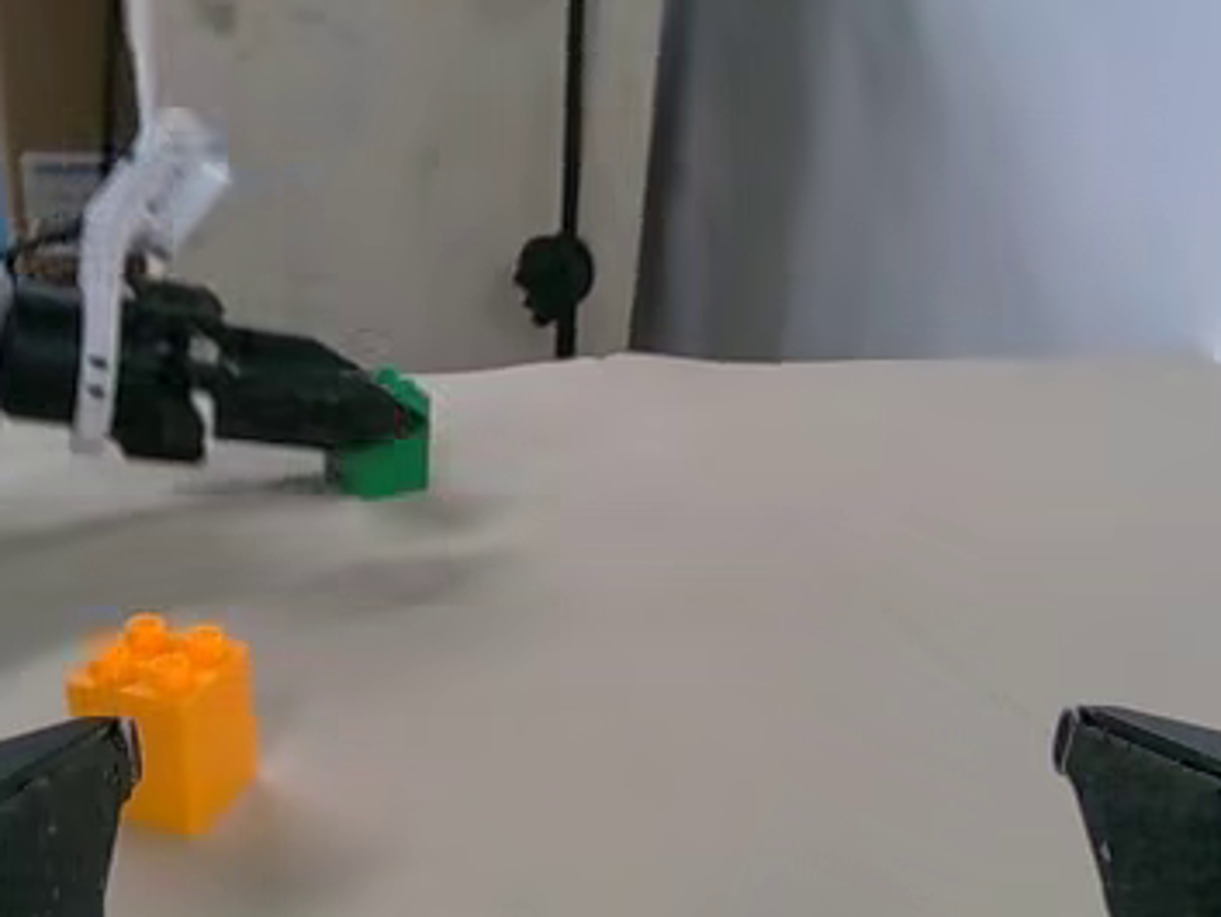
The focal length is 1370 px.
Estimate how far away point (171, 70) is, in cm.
116.7
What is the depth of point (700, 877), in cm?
32.6
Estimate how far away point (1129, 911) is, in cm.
9.4
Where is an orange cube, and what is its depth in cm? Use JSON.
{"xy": [181, 686], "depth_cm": 31.1}
